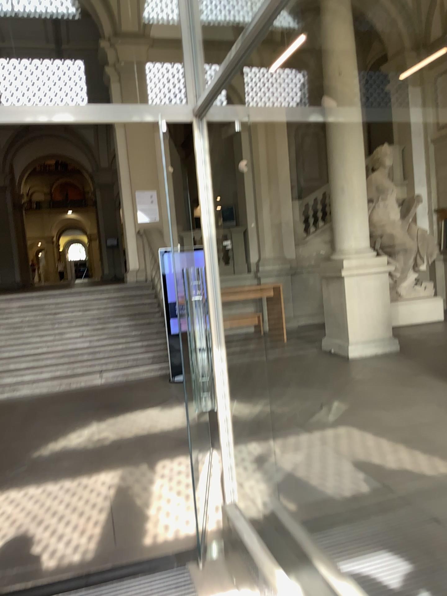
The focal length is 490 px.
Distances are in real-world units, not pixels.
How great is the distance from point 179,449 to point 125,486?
29.7 inches

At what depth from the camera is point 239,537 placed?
2156mm

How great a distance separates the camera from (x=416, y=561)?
242cm

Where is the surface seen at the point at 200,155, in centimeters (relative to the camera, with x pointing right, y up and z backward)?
(-12, 70, -256)

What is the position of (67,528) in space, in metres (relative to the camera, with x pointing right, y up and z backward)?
(-0.94, -1.44, -3.01)

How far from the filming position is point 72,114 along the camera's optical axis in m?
2.44

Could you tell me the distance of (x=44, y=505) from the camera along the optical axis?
3334 mm

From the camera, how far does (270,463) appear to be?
12.4 ft

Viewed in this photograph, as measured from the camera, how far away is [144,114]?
2479 mm

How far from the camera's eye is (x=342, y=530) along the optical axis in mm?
2744

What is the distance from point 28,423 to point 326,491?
3.15m

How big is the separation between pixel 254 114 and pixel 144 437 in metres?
3.16

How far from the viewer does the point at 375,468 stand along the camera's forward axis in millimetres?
3518

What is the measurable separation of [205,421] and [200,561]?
7.64ft

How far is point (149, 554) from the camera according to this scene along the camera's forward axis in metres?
2.69

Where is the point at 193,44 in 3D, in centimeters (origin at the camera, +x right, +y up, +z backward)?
(-15, 128, -256)
